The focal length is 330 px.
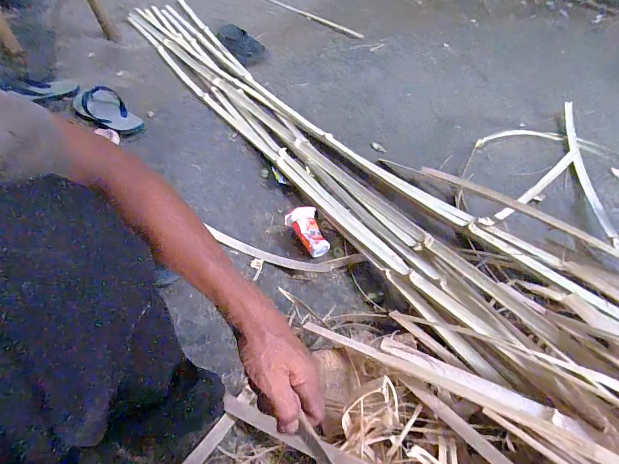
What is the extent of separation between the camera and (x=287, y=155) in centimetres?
82.2

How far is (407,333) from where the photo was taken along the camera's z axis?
506 mm

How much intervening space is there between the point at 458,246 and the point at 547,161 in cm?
44.8

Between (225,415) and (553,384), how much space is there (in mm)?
434

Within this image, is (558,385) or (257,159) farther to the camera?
(257,159)

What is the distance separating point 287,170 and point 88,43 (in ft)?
3.51

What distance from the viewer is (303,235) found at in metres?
0.64

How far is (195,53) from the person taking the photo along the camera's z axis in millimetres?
1183

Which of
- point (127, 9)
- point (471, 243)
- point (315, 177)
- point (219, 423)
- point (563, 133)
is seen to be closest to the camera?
point (219, 423)

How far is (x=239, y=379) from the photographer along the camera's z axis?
516 mm

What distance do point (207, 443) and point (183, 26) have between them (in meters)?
1.45

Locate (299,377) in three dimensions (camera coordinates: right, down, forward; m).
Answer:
(-0.010, 0.141, 0.320)

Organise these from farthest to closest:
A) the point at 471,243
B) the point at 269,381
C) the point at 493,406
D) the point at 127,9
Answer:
the point at 127,9, the point at 471,243, the point at 493,406, the point at 269,381

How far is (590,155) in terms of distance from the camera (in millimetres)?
835

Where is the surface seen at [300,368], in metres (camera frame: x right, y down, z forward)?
(-0.009, 0.133, 0.321)

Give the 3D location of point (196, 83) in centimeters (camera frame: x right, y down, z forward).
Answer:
(-36.0, -47.5, 105.5)

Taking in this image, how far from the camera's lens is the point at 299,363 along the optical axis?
0.32 m

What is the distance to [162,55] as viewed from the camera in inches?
46.93

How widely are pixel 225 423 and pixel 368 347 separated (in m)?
0.23

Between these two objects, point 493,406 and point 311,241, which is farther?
point 311,241

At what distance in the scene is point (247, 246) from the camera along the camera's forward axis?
2.233 ft

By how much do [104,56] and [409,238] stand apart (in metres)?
1.27
